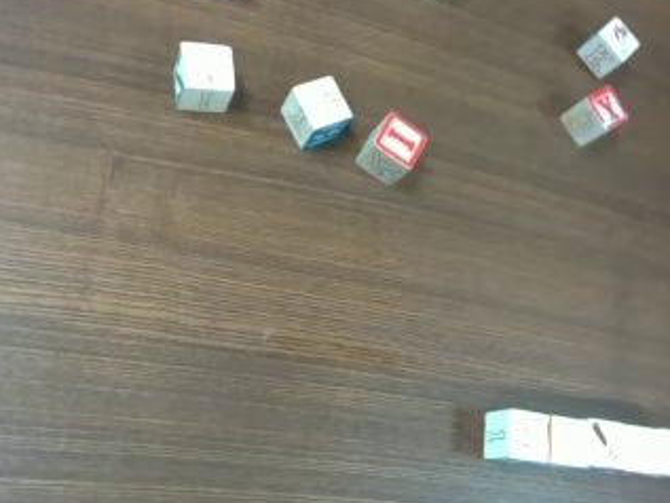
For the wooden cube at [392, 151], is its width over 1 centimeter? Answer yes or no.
Yes

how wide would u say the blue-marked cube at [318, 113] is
3.7 centimeters

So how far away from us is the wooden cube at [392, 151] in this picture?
43.5 centimeters

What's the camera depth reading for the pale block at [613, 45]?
53.9 centimeters

